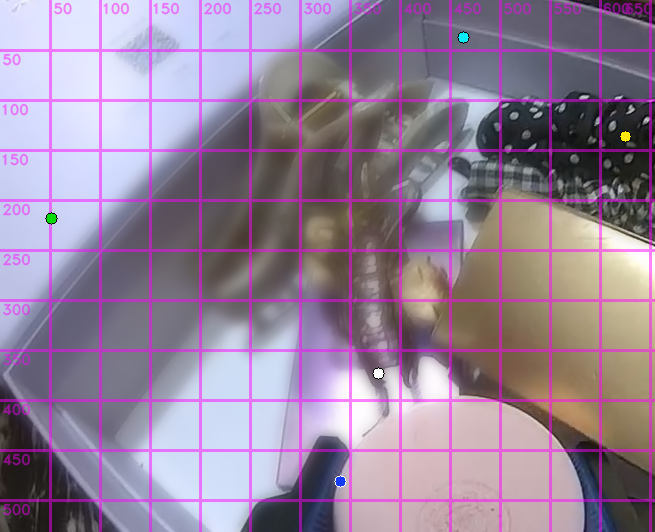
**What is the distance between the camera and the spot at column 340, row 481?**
10.0 centimetres

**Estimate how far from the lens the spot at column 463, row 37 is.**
22.2 centimetres

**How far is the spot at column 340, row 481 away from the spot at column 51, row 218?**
12.0 centimetres

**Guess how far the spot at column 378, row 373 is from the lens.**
14.1 centimetres

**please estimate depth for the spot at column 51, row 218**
15.6 centimetres

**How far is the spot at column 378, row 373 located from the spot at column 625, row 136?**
10.4 centimetres

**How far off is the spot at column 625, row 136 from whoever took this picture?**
14.6 centimetres

